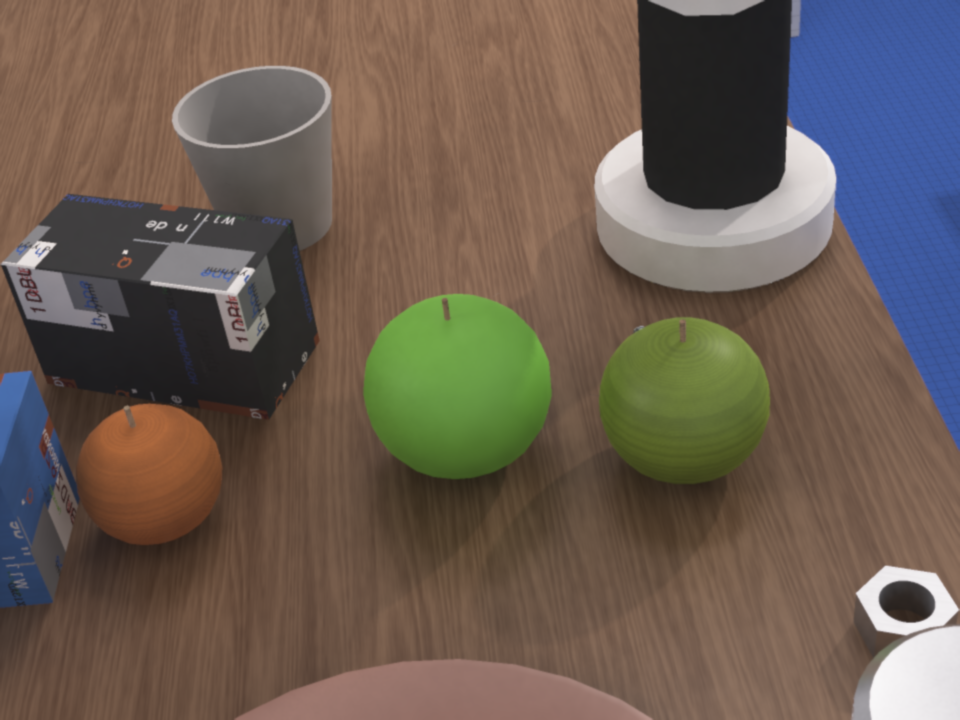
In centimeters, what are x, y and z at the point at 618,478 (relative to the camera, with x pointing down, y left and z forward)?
(5.2, -6.0, 62.3)

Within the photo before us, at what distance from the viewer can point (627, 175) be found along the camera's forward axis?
0.741m

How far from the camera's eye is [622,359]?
0.594 meters

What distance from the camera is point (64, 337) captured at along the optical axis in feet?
2.249

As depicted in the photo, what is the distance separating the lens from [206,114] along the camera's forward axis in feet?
2.558

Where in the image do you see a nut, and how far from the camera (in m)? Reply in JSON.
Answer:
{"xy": [900, 596], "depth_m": 0.548}

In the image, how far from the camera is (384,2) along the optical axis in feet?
3.299

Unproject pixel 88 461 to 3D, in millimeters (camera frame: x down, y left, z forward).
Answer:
(42, 163, 594)

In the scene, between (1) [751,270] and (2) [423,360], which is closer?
(2) [423,360]

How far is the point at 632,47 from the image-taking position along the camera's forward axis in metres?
0.918

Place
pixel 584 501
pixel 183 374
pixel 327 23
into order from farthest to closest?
pixel 327 23 → pixel 183 374 → pixel 584 501

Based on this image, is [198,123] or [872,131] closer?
[198,123]

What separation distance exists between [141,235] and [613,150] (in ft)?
0.829

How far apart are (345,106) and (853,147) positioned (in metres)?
1.685

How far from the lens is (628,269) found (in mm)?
729

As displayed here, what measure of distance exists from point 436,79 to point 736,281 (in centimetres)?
29.4

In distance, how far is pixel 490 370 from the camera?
1.922 ft

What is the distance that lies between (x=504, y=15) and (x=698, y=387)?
1.552ft
